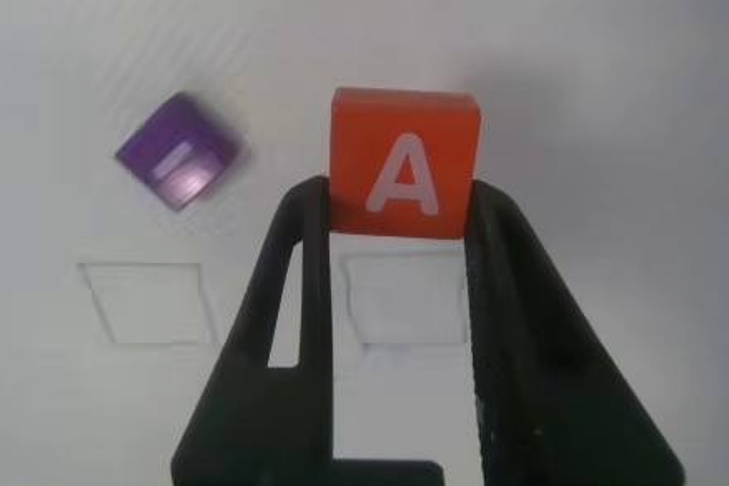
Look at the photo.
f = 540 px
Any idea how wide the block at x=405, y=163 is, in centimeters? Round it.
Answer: It measures about 3 centimeters.
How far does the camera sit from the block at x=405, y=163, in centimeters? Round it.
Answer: Around 11 centimeters.
